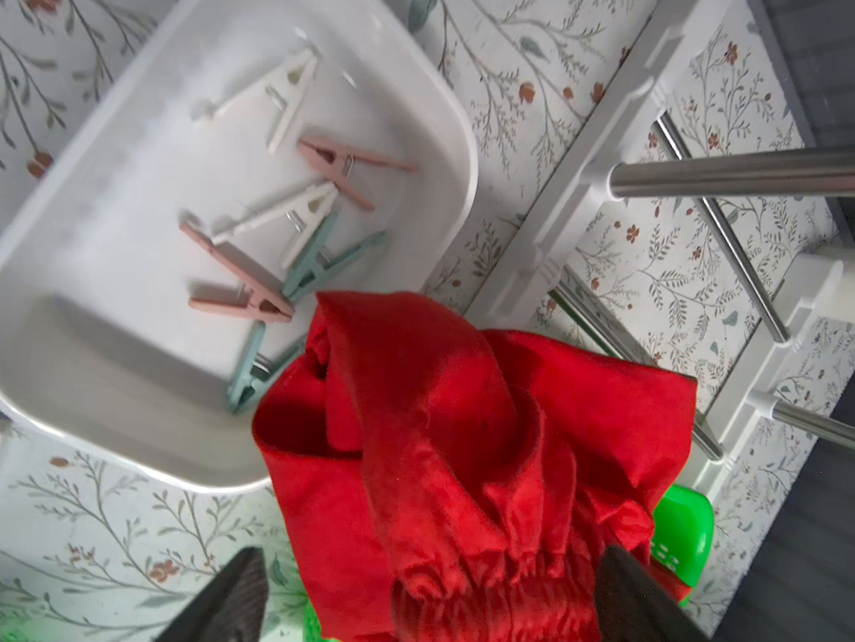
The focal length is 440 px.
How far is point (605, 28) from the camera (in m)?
0.352
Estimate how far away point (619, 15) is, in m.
0.356
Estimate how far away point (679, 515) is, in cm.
42.6
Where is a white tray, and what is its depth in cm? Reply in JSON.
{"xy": [92, 355], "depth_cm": 24.1}
